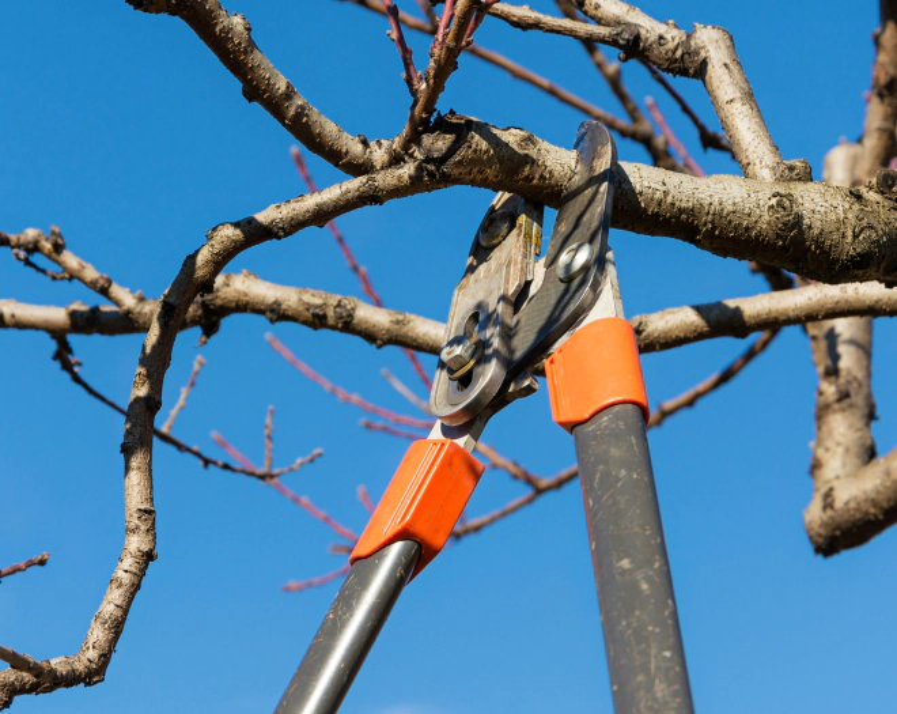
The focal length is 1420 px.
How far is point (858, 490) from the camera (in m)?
1.087
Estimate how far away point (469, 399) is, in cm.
65.2
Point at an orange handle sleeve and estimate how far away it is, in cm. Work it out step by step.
Position in the image: (423, 499)
Endpoints: (354, 562), (462, 449)
Size in the image = √((462 - 354)² + (562 - 449)²) = 156 px
Physical size ≈ 7.0 cm
Distance from the camera = focal length × physical size / size in the image = 1420 × 7.0 / 156 = 63.7 cm
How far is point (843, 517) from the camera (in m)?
1.094
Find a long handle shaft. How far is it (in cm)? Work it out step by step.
Position in the image: (631, 565)
Endpoints: (606, 410), (655, 711)
Size in the image = √((655 - 606)² + (711 - 410)²) = 305 px
Physical size ≈ 11.9 cm
Distance from the camera = focal length × physical size / size in the image = 1420 × 11.9 / 305 = 55.4 cm
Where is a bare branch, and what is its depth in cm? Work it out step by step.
Position in the image: (165, 435)
Endpoints: (53, 357), (292, 471)
Size in the image = √((292 - 53)² + (471 - 357)²) = 265 px
Physical size ≈ 17.5 cm
Distance from the camera = focal length × physical size / size in the image = 1420 × 17.5 / 265 = 93.8 cm
